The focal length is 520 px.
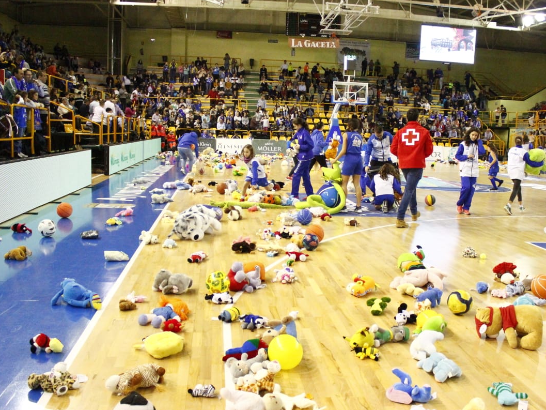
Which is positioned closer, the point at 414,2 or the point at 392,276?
the point at 392,276

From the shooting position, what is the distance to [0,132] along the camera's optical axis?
29.3ft

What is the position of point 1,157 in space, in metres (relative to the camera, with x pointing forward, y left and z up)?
(8.89, 4.60, 0.81)

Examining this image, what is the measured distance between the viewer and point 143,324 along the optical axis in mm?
4372

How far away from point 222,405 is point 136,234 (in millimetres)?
4975

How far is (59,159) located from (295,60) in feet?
100

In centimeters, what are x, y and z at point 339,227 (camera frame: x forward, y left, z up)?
(883, -114, -38)

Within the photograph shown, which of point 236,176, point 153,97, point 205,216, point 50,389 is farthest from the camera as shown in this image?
point 153,97

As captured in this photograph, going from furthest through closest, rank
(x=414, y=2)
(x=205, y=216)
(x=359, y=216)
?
(x=414, y=2), (x=359, y=216), (x=205, y=216)

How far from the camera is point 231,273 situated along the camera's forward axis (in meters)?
5.36

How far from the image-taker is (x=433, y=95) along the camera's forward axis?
38.6 meters

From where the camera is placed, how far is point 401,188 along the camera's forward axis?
11.1 meters

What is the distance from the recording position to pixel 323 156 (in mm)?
12362

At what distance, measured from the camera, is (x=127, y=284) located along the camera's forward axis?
17.7 ft

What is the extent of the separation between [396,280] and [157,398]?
3.06 m

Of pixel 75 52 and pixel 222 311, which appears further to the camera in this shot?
pixel 75 52

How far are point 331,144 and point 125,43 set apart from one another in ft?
93.6

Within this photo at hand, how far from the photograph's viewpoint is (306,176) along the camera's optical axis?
11098mm

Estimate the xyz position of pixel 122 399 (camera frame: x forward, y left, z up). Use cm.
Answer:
(290, 84, -108)

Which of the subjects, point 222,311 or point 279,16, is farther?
point 279,16

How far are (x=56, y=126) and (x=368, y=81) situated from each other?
1088 inches

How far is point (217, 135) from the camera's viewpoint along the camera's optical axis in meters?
29.0

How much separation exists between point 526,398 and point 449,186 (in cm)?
1358
